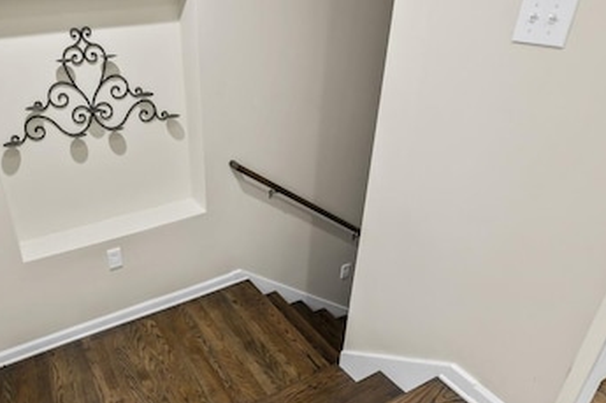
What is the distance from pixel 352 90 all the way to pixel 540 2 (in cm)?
154

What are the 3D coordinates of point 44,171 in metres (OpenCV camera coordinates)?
(-1.17, -0.14, 1.83)

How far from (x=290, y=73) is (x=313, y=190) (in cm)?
74

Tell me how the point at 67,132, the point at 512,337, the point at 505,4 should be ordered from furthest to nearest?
the point at 67,132, the point at 512,337, the point at 505,4

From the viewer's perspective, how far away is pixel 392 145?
5.25ft

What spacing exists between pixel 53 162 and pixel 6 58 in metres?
0.48

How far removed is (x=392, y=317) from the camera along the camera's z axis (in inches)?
72.9

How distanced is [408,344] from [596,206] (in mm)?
860

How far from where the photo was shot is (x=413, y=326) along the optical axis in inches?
70.1

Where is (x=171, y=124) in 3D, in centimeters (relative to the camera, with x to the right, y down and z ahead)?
(-67, -39, 215)

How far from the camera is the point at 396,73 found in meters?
1.50

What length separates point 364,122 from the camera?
9.27 ft

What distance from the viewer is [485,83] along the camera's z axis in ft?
4.28

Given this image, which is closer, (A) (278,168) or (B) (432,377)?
(B) (432,377)

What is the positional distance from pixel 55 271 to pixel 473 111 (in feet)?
5.93

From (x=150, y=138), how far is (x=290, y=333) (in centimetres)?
126

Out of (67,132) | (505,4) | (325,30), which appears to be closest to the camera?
(505,4)

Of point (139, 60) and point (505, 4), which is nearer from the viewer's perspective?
point (505, 4)

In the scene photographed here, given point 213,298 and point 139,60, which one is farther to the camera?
point 213,298

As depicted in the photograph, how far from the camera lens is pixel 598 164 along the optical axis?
1.18m

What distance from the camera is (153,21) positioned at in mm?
1905

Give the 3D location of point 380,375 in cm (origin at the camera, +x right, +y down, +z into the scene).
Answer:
(28, 71, 196)

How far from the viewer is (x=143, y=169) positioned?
215 centimetres
